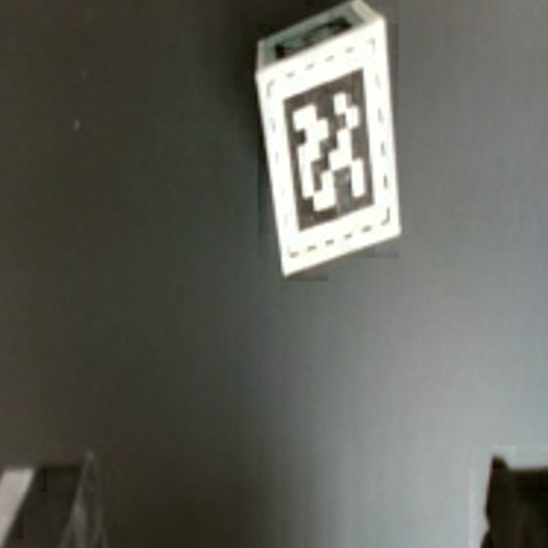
Depth ordering question: the surface at (306, 546) in front of the surface at (446, 250) relative to the camera? Return a boolean. -> false
Who's farther from the camera here, the surface at (309, 1) or the surface at (528, 400)? -> surface at (528, 400)
What's the 3D distance the surface at (306, 546) to the surface at (528, 400) in cm? -> 8.5
Answer this for the image: the surface at (376, 218) closer to the camera than the surface at (101, 212)? Return a boolean. -> true
how far between the surface at (446, 250) and the surface at (101, 212)
(Unit: cm) -> 11.2
What depth does the camera see the surface at (191, 379) at in cm? -> 16.2
